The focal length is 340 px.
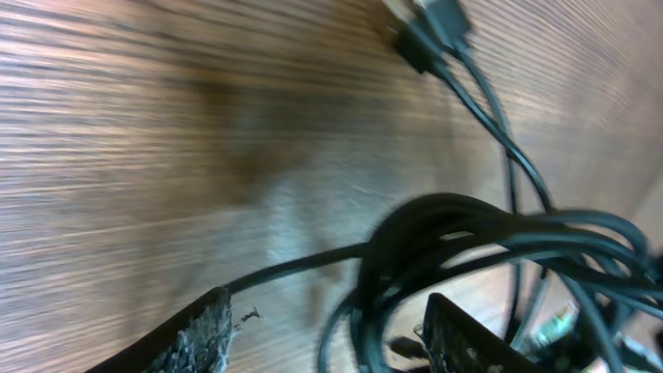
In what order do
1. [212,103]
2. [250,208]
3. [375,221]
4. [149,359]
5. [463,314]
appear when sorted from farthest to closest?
[375,221]
[250,208]
[212,103]
[463,314]
[149,359]

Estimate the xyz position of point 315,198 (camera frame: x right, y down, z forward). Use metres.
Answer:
(-0.007, 0.005, 0.141)

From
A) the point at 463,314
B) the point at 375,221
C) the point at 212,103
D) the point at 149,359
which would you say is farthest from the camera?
the point at 375,221

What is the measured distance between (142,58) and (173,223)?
5.1cm

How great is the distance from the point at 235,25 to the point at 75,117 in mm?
47

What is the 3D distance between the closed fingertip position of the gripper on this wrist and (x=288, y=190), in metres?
0.050

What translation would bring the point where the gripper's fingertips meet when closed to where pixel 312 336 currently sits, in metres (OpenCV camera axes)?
(-0.010, 0.050, 0.094)

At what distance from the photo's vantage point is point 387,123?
145mm

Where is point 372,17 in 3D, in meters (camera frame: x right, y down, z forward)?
(0.014, -0.059, 0.116)

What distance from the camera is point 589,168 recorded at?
35.1 cm

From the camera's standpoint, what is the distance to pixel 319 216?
5.78 inches

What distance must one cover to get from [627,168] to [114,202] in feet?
1.916

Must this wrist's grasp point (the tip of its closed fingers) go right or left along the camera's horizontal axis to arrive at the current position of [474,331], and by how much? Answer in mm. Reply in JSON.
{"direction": "right", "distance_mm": 31}

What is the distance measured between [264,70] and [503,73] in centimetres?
13.8

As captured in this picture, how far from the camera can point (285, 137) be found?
11.8 cm

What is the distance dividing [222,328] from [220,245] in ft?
0.132

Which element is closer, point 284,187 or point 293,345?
point 284,187

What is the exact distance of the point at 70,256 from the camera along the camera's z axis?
9.5 centimetres

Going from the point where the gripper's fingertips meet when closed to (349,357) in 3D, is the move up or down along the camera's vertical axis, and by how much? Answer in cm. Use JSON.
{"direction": "down", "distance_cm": 8.2}

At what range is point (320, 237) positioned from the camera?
15.4 cm

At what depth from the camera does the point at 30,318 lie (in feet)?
0.318

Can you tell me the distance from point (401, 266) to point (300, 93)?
6.7 centimetres

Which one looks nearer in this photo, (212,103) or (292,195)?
(212,103)

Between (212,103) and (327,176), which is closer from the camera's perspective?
(212,103)

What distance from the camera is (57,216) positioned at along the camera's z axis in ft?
0.291

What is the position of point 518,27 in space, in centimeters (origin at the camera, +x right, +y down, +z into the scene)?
(9.4, -8.0, 16.7)

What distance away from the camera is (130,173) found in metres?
0.094
